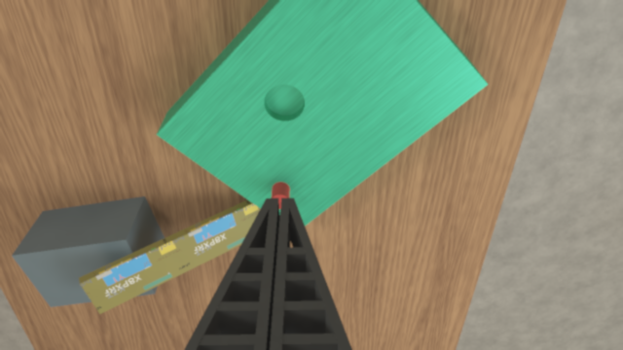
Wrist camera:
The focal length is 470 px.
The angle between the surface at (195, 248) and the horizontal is 28 deg.
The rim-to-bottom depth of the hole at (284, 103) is 1.0 cm.
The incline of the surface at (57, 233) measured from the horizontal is 90 deg.
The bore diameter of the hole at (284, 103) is 3.2 cm.
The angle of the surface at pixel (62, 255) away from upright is 90 deg.
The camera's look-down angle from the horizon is 55 deg.
